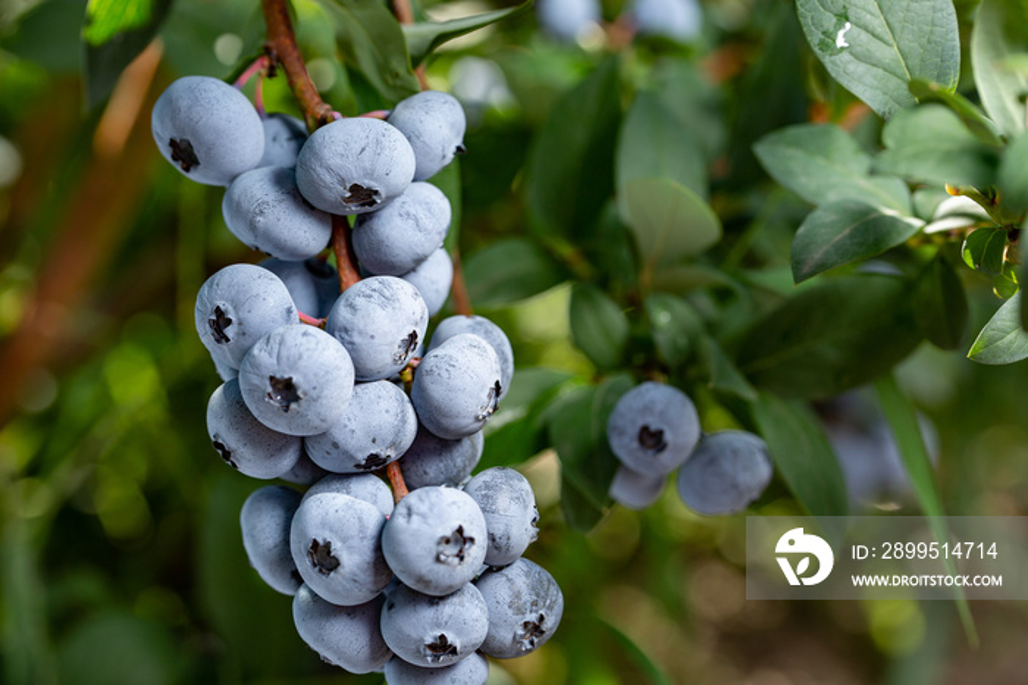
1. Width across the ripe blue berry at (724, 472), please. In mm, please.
18 mm
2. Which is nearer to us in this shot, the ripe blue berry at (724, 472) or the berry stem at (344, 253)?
the berry stem
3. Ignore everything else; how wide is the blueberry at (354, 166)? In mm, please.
16 mm
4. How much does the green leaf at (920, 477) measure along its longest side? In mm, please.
52 mm
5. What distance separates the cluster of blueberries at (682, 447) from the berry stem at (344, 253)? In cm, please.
7.1 cm
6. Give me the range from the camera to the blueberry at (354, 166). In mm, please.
140 mm
